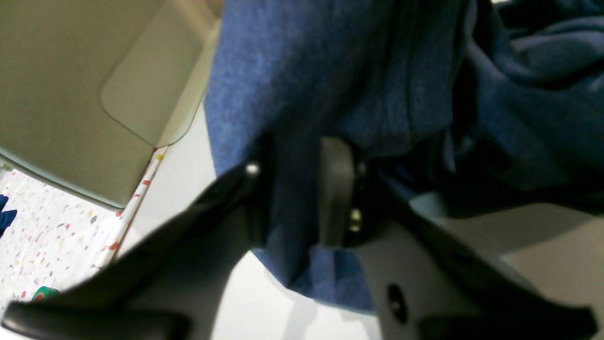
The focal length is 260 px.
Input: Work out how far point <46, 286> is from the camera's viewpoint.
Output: ~0.324 m
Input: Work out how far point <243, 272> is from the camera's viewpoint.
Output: ~0.207 m
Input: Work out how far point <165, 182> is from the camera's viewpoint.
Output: ~0.345 m
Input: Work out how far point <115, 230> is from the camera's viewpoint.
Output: ~0.316 m
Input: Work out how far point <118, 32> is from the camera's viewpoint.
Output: ~0.354 m
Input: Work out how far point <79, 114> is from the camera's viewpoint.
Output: ~0.305 m
